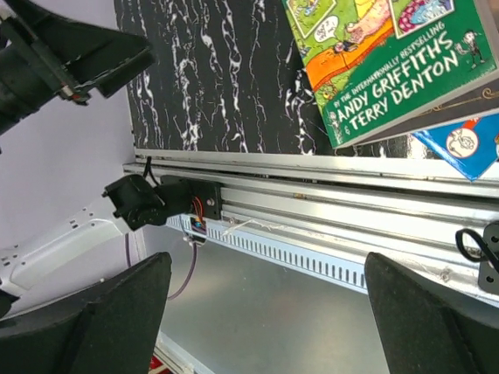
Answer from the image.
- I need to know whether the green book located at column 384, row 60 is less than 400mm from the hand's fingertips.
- yes
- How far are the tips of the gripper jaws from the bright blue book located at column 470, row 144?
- 202mm
